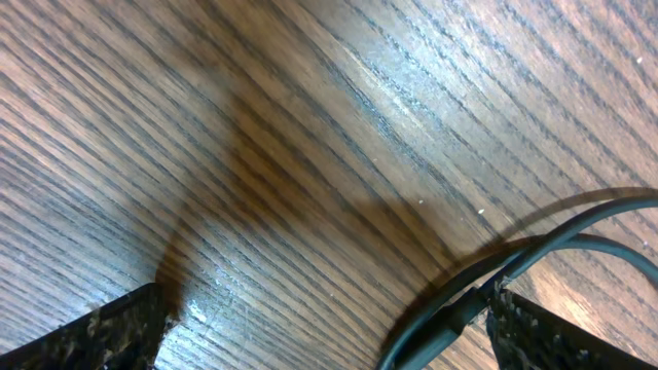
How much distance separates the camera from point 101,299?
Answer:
0.095 m
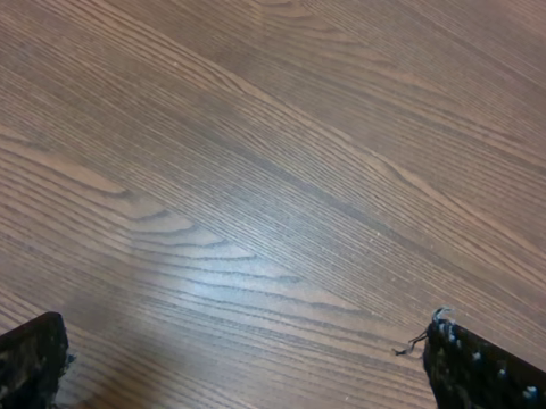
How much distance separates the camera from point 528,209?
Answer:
0.459 m
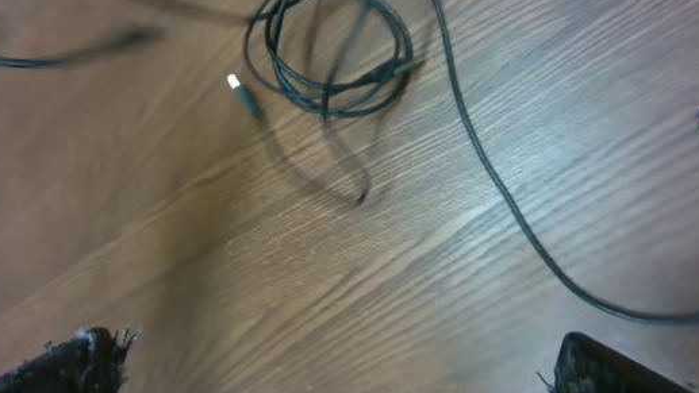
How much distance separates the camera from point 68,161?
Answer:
0.578 m
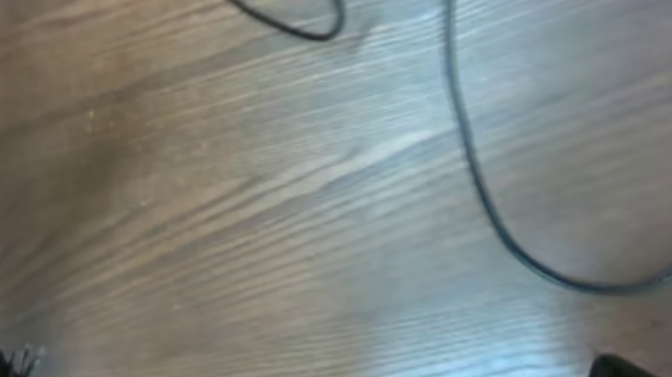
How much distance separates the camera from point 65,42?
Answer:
0.423 m
